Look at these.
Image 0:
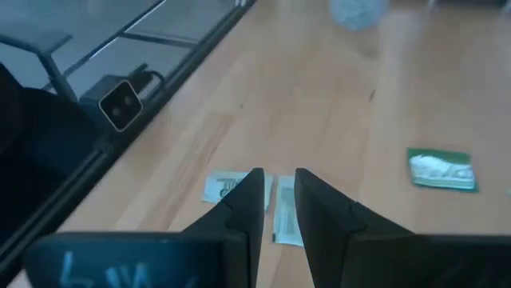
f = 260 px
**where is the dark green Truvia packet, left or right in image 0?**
right

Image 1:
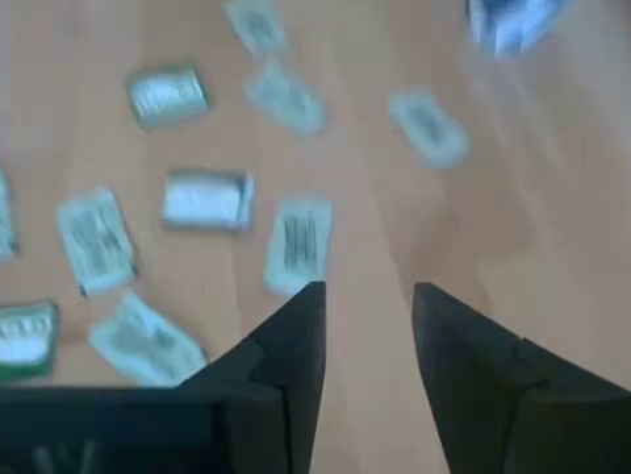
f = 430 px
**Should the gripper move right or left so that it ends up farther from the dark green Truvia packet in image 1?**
right

